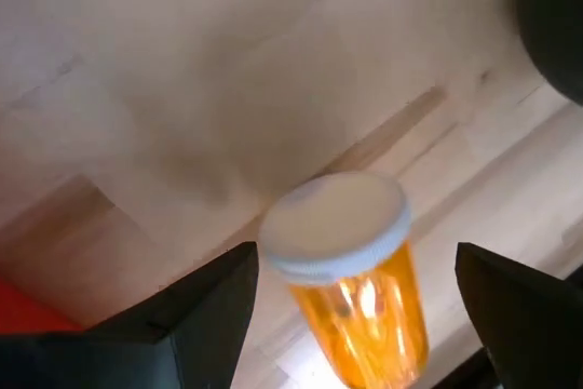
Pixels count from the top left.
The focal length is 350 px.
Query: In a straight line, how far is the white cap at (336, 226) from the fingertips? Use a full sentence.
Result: Distance from the claw tips to the white cap at (336, 226) is estimated at 0.019 metres.
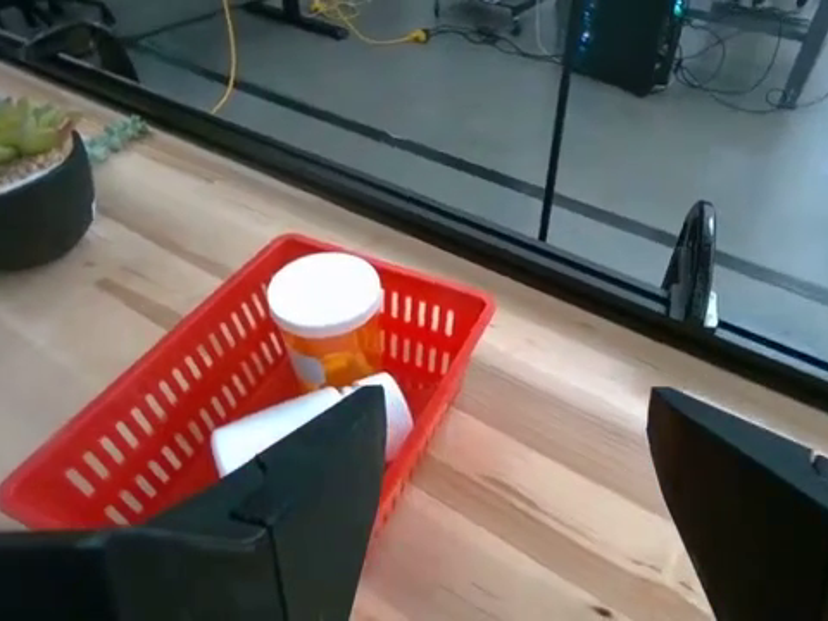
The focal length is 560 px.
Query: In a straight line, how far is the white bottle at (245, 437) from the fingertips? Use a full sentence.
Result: Distance from the claw tips to the white bottle at (245, 437) is estimated at 0.138 metres.
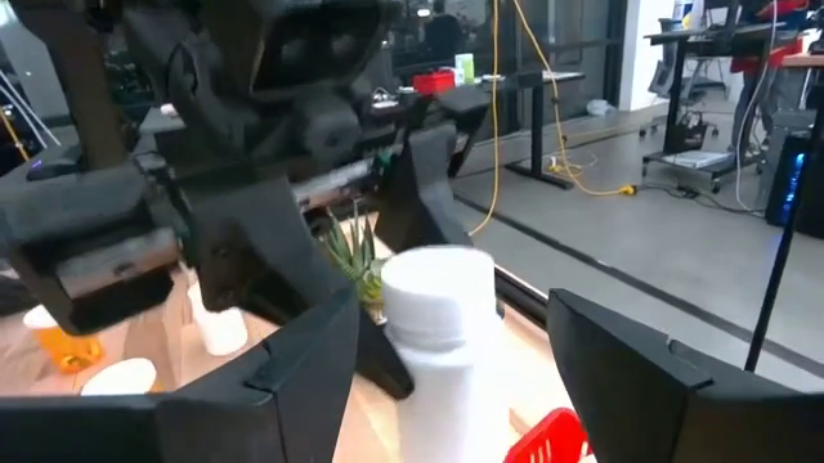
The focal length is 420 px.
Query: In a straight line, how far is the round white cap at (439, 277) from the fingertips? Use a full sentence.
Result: Distance from the claw tips to the round white cap at (439, 277) is estimated at 0.016 metres.
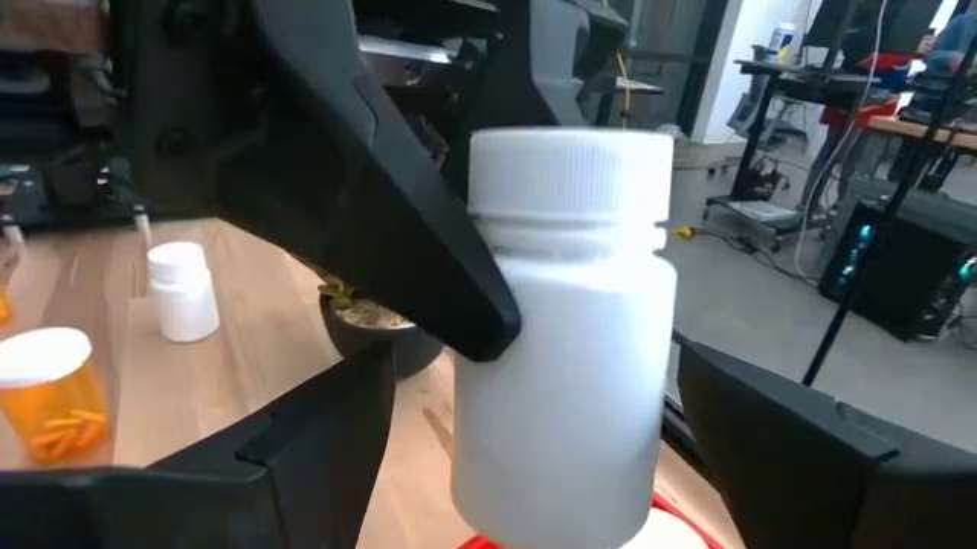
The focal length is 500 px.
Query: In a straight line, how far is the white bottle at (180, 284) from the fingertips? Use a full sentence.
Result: Distance from the claw tips to the white bottle at (180, 284) is estimated at 0.353 metres.
